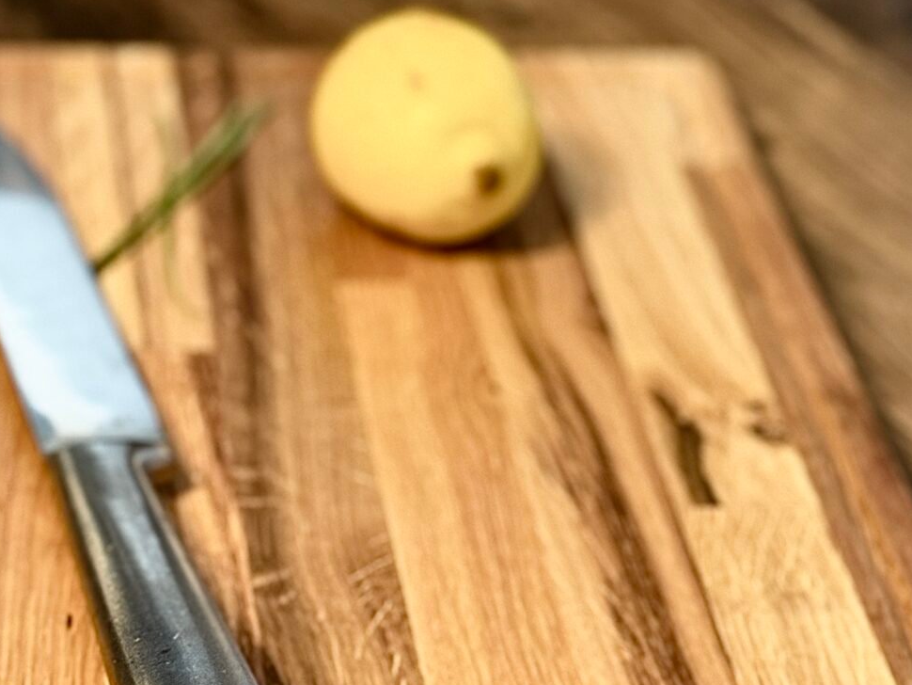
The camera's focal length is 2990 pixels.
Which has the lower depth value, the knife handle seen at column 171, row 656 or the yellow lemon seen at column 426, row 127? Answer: knife handle
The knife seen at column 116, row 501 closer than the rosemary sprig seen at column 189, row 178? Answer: yes
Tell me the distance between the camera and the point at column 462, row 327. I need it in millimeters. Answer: 828
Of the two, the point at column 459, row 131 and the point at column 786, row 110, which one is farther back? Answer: point at column 786, row 110
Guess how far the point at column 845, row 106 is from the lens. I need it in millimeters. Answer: 992
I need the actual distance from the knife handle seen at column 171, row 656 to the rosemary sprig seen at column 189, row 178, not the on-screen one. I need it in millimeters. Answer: 240
